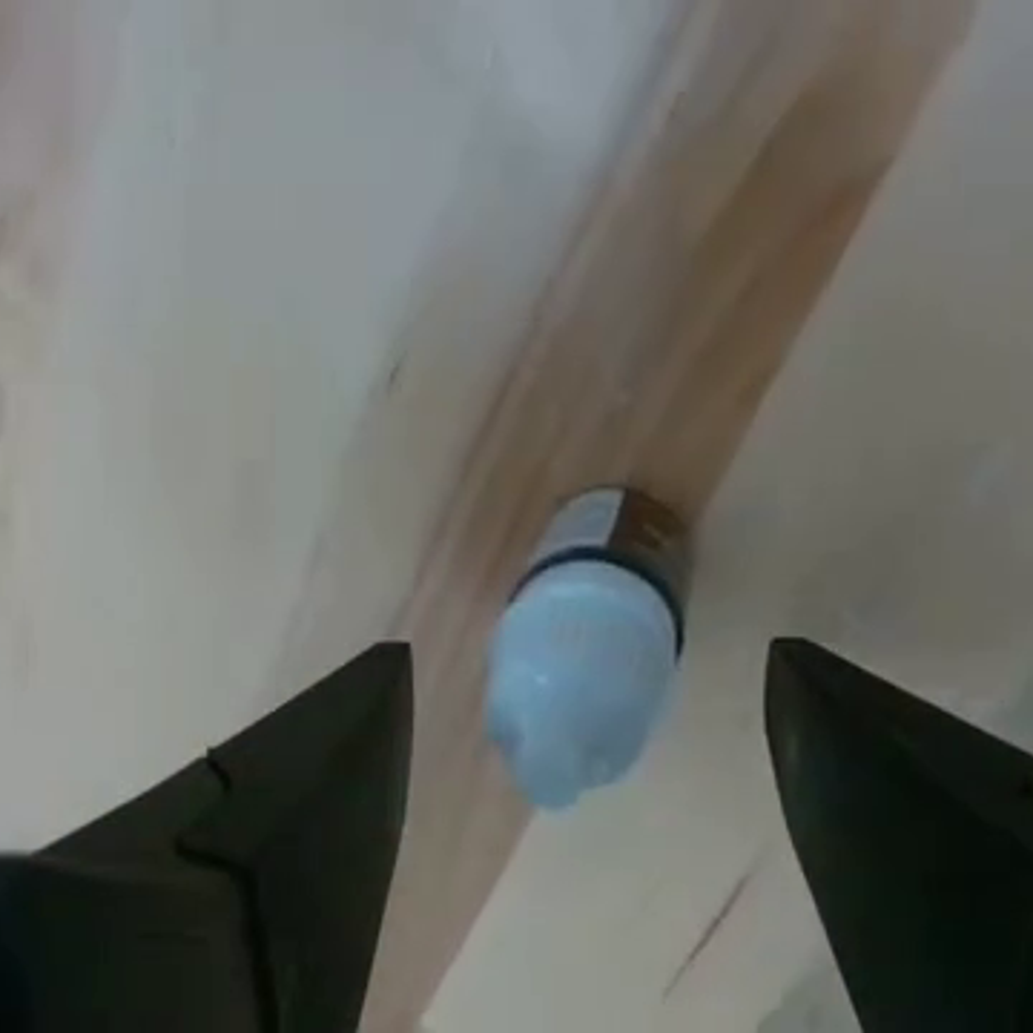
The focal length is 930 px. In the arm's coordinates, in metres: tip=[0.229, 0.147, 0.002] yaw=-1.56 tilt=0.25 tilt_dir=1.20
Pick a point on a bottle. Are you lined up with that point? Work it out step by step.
Bottle: at (592, 626)
Going straight down, the gripper lands at: (598, 687)
Error right in the image ≈ 0.003 m
Error up in the image ≈ 0.018 m
Image right, in the arm's axes = (cos(yaw), sin(yaw)) = (cos(-1.56), sin(-1.56)) = (0.011, -1.000)
Image up, in the arm's axes = (-sin(yaw), cos(yaw)) = (1.000, 0.011)
Move = error right × image right + error up × image up = 0.003 × (0.011, -1.000) + 0.018 × (1.000, 0.011) = (0.018, -0.003) m
Target = tip + move = (0.229, 0.147) + (0.018, -0.003) = (0.247, 0.144) m
Length of the move = √(0.018² + (-0.003)²) = 0.018 m
Lined up (within 0.02 m)? 0.018 < 0.02, so yes
